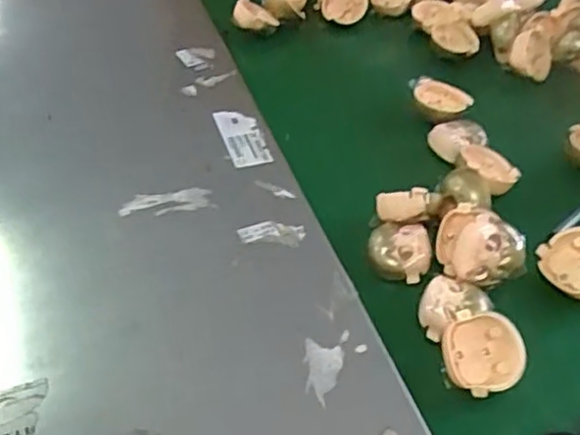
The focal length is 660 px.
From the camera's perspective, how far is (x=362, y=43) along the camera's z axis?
73.2cm

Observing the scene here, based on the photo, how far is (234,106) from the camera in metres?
0.579

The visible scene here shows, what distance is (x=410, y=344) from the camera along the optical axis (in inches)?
17.44

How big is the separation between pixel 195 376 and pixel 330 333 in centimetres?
8.8

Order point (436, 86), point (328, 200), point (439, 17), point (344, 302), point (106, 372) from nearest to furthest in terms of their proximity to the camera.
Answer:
point (106, 372)
point (344, 302)
point (328, 200)
point (436, 86)
point (439, 17)

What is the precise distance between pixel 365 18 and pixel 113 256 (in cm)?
43.7

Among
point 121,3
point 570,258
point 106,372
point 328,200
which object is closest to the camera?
point 106,372

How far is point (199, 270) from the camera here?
445 mm

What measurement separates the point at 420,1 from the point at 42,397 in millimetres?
572

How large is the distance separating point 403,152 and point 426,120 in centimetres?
3.6

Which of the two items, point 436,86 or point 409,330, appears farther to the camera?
point 436,86

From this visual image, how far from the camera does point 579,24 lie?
2.177 ft

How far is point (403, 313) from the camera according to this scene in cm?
45.9

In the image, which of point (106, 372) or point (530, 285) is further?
point (530, 285)

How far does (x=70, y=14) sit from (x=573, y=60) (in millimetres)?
635

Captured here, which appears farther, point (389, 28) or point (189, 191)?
point (389, 28)

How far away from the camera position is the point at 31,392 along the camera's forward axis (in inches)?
14.68

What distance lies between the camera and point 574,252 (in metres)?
0.475

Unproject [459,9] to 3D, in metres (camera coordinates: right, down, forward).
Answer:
(0.180, -0.222, 0.732)

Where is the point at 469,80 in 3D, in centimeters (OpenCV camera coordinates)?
(17.8, -13.5, 68.0)

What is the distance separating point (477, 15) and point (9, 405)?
0.585 meters

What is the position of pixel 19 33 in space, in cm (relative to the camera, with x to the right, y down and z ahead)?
(-38.4, -26.0, 92.9)

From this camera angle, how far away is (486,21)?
0.705m
